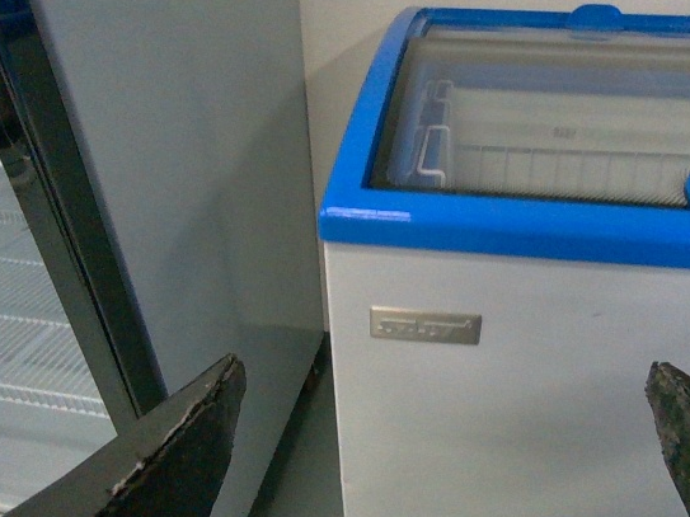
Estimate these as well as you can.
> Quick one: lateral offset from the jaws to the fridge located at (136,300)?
Left 245 millimeters.
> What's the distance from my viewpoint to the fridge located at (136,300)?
Approx. 453 millimeters.
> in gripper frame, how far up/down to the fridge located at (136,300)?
Down 180 millimeters.
